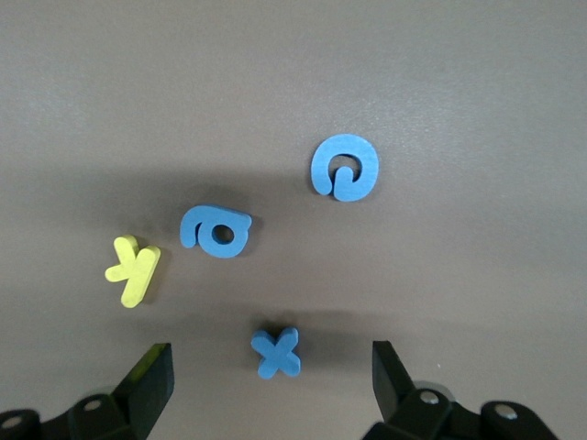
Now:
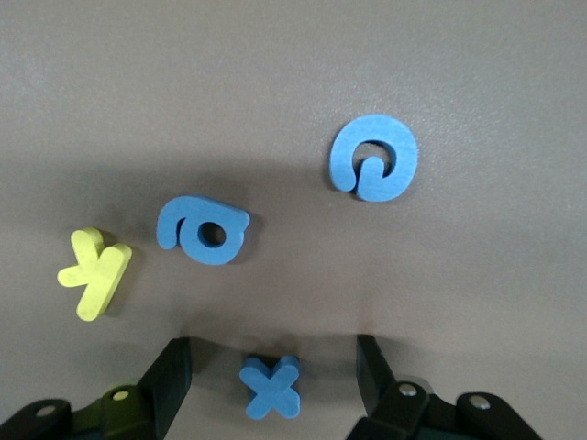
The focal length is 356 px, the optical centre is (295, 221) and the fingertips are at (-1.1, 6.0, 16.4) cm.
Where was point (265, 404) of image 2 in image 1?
[272, 366]
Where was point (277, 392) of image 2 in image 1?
[281, 356]
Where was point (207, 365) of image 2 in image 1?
[225, 337]
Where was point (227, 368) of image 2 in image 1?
[240, 339]
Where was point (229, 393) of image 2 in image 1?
[244, 359]
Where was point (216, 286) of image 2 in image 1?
[229, 275]
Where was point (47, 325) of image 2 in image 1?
[98, 313]
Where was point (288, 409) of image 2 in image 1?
[291, 369]
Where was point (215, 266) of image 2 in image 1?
[227, 259]
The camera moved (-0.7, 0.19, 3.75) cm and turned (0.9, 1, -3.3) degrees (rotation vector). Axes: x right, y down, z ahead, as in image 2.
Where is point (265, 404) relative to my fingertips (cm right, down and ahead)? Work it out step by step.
Same point in image 1: (272, 366)
Lens distortion: small
Without the rotation = (272, 366) rotated by (-0.9, -1, 3.3) degrees = (257, 371)
Shift in y = 371 - 404 = -33 px
Pixels from centre = 371 - 221 = 150 px
Depth = (focal length * move down - pixels from centre * move ahead) / shift = (356 * 0.19 - 150 * 3.75) / (-33) = (67.64 - 562.5) / (-33) = -494.86 / (-33) = 15.0 cm
Right of the camera = (x - centre x) * depth / focal length = (265 - 295) * 15.0 / 356 = -1.3 cm
Down from the camera = (y - centre y) * depth / focal length = (404 - 221) * 15.0 / 356 = 7.7 cm
Offset = (right, down, depth) - fingertips = (-1.3, 7.7, 15.0) - (-1.1, 6.0, 16.4) = (-0.2, 1.7, -1.4) cm
Between the fingers? maybe
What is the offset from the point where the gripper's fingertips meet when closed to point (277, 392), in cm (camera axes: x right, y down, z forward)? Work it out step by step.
Same point in image 1: (281, 356)
Lens distortion: small
Without the rotation = (281, 356) rotated by (-0.9, -1, 3.3) degrees = (267, 361)
Shift in y = 361 - 392 = -31 px
Pixels from centre = 361 - 221 = 140 px
Depth = (focal length * move down - pixels from centre * move ahead) / shift = (356 * 0.19 - 140 * 3.75) / (-31) = (67.64 - 525) / (-31) = -457.36 / (-31) = 14.8 cm
Right of the camera = (x - centre x) * depth / focal length = (277 - 295) * 14.8 / 356 = -0.7 cm
Down from the camera = (y - centre y) * depth / focal length = (392 - 221) * 14.8 / 356 = 7.1 cm
Offset = (right, down, depth) - fingertips = (-0.7, 7.1, 14.8) - (-1.1, 6.0, 16.4) = (0.4, 1.1, -1.6) cm
Between the fingers? yes
